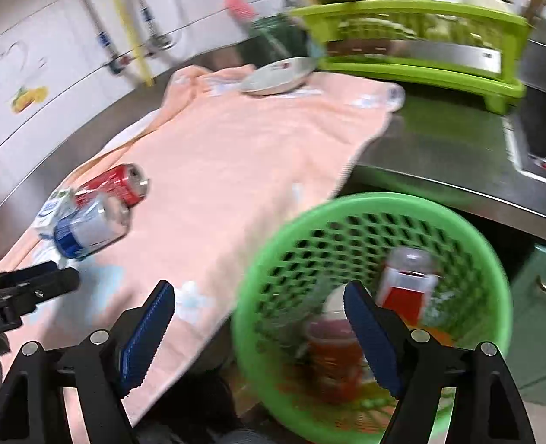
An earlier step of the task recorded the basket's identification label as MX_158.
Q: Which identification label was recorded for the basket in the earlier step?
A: The recorded identification label for the basket was MX_158.
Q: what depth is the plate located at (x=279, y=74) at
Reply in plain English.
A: Looking through the camera, the plate located at (x=279, y=74) is about 57.2 cm away.
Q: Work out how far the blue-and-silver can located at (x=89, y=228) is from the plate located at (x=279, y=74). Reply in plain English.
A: A straight line from the blue-and-silver can located at (x=89, y=228) to the plate located at (x=279, y=74) would be 53.2 cm long.
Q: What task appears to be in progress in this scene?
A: The gripper appears to be moving items between the counter and a basket.
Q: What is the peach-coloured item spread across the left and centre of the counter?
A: A cloth or towel.
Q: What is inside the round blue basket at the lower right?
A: The basket is green; it holds containers.
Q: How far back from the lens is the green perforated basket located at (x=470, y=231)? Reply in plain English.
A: The depth of the green perforated basket located at (x=470, y=231) is 22.5 cm.
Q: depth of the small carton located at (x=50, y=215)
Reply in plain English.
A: From the lens, the small carton located at (x=50, y=215) is about 37.1 cm away.
